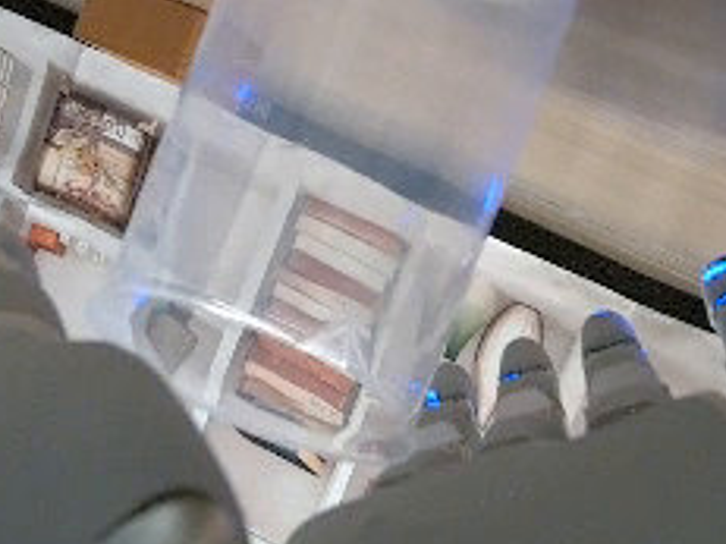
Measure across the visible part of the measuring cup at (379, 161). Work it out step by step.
True size ≈ 6.8 cm
Edge pixels: (186, 83), (495, 208)
Size in pixels = √((495 - 186)² + (208 - 83)²) = 333 px
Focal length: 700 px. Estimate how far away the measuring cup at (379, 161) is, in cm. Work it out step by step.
Distance = focal length · true size / size in pixels = 700 · 6.8 / 333 = 14.3 cm
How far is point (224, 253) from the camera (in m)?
0.13
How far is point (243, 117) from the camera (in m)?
0.14
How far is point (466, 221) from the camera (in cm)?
14.3
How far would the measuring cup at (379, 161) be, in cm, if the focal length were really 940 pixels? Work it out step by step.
Distance = focal length · true size / size in pixels = 940 · 6.8 / 333 = 19.2 cm
